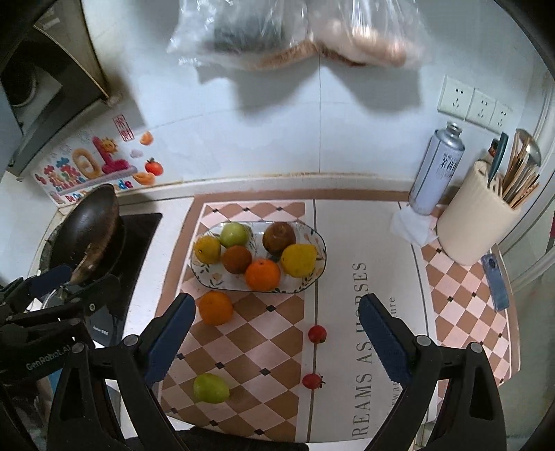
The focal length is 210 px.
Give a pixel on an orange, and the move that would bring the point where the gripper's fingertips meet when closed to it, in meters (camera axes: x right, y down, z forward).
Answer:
[215, 307], offset (-0.103, 0.085, 0.210)

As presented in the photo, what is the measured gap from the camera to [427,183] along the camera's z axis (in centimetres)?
38.5

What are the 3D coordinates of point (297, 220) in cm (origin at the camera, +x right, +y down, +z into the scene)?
(4.8, -3.4, 48.4)

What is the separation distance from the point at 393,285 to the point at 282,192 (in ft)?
1.13

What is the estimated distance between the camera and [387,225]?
0.45 meters

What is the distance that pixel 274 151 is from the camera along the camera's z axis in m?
0.46

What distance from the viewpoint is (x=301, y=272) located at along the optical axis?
1.172 feet

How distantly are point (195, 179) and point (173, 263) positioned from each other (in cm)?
23.4

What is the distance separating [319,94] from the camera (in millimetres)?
333

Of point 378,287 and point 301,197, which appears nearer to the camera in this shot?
point 378,287

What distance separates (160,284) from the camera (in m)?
0.43

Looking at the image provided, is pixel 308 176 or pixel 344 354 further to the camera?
pixel 308 176

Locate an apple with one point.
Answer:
(211, 388)

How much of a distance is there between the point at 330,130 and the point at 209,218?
352mm

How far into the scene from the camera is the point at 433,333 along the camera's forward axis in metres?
0.30

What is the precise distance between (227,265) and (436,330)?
1.414 feet

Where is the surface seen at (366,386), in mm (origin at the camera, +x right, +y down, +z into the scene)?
(153, 255, 272)

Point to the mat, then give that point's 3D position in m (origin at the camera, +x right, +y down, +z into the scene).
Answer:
[343,312], at (0.123, 0.139, 0.356)

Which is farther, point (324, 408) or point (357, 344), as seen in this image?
point (357, 344)

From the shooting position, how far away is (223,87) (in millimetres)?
330
